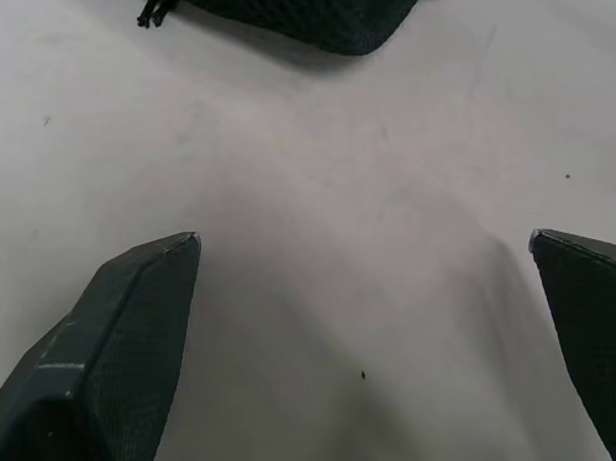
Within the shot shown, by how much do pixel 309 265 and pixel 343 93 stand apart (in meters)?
0.051

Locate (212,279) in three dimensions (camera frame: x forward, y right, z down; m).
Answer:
(0.105, -0.020, 0.010)

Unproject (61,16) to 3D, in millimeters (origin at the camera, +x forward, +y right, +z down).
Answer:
(131, -68, -59)

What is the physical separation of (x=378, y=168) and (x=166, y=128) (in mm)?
54

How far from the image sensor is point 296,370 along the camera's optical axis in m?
0.098

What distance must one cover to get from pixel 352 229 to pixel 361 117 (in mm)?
33

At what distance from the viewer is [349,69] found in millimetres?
134

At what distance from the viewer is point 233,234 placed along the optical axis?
110mm

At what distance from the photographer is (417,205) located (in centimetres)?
11.8

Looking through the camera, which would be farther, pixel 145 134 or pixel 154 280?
pixel 145 134

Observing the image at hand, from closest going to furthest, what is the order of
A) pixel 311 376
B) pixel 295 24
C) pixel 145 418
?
pixel 145 418
pixel 311 376
pixel 295 24

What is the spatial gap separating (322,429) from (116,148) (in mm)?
78

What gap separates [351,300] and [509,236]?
43 mm

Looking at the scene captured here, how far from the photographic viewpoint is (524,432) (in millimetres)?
96

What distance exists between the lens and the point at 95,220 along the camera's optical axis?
0.352 feet

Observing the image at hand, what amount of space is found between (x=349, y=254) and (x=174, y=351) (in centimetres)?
4.5

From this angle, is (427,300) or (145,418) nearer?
(145,418)

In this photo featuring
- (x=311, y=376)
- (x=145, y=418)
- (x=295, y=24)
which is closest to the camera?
(x=145, y=418)

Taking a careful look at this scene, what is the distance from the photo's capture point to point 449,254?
0.113m

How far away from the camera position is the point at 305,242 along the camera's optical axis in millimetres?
111

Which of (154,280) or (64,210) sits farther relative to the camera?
(64,210)

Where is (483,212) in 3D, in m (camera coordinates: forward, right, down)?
(0.119, 0.044, -0.004)

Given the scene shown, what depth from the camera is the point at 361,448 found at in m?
0.093
